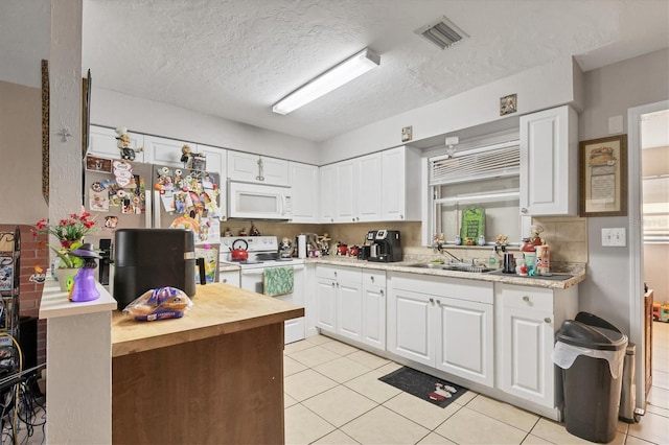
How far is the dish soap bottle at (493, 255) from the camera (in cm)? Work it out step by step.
Endpoints: (495, 245), (493, 268)
Actual size ≈ 20.4 cm
Apparent size = sqrt((495 - 493)^2 + (268 - 245)^2) = 23 px
Focal length ≈ 320 px
Depth = focal length * actual size / apparent size = 320 * 20.4 / 23 = 283.8 cm
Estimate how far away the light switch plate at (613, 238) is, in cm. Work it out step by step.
Endpoints: (601, 237), (626, 237)
Actual size ≈ 17.5 cm
Apparent size = 626 - 601 = 25 px
Depth = focal length * actual size / apparent size = 320 * 17.5 / 25 = 224.0 cm
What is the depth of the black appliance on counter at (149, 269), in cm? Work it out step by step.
Endpoints: (113, 269), (195, 269)
Actual size ≈ 29.0 cm
Apparent size = 195 - 113 = 82 px
Depth = focal length * actual size / apparent size = 320 * 29.0 / 82 = 113.2 cm
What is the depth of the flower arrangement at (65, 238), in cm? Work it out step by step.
Endpoints: (32, 227), (95, 227)
Actual size ≈ 19.4 cm
Apparent size = 95 - 32 = 63 px
Depth = focal length * actual size / apparent size = 320 * 19.4 / 63 = 98.5 cm
